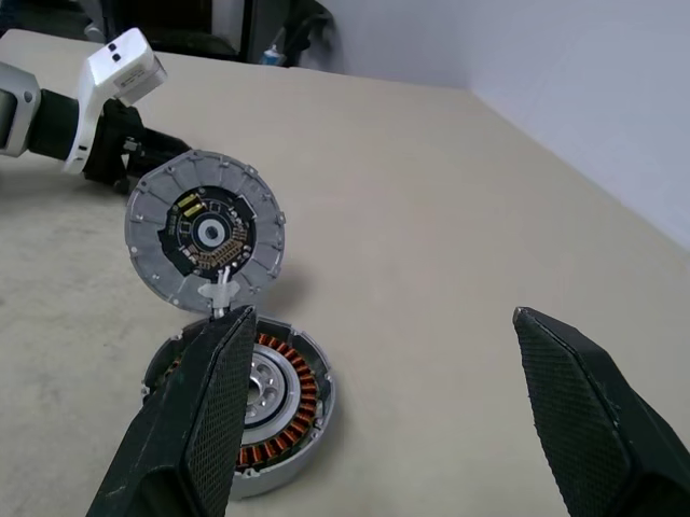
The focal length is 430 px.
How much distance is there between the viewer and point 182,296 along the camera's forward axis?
0.695 ft

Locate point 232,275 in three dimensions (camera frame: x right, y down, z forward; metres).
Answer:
(-0.059, 0.011, 0.234)

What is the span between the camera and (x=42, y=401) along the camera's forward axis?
19.9 centimetres

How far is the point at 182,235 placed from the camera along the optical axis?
21.9cm

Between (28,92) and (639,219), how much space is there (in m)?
0.66

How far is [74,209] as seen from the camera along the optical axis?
319mm

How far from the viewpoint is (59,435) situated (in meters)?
0.19

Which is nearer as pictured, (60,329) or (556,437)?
(556,437)

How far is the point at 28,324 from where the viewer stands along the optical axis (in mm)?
234

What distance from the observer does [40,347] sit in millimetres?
224

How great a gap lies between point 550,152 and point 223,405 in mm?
738

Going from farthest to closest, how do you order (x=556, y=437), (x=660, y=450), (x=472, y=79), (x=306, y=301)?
(x=472, y=79), (x=306, y=301), (x=556, y=437), (x=660, y=450)

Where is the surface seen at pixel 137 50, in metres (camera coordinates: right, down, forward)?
(-0.140, -0.141, 0.292)

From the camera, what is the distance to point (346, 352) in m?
0.26

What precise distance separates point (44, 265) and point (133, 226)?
11.6 cm

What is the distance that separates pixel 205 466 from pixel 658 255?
1.821 feet

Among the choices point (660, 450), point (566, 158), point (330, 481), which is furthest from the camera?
point (566, 158)

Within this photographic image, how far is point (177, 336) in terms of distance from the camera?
0.692 feet

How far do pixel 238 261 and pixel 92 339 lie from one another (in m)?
0.09

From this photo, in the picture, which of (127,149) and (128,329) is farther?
(127,149)

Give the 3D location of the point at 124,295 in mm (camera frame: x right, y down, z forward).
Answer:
(-135, 25, 264)

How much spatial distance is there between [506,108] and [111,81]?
0.68 metres

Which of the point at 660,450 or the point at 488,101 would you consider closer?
the point at 660,450
